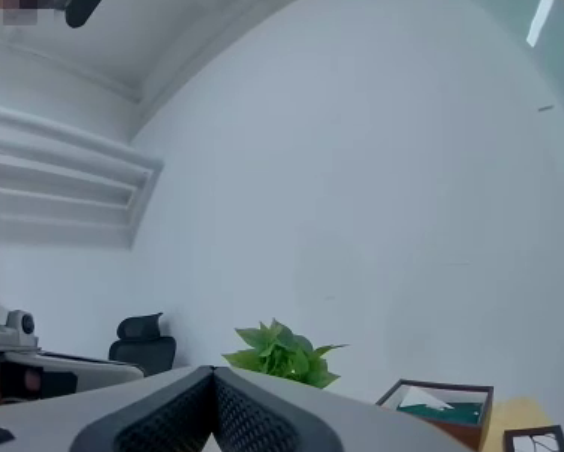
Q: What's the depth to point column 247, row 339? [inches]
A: The depth at point column 247, row 339 is 16.9 inches.
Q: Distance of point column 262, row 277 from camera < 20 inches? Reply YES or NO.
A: NO
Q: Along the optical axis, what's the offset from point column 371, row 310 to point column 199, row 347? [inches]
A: The difference in camera distance, point column 199, row 347 minus point column 371, row 310, is 10.4 inches.
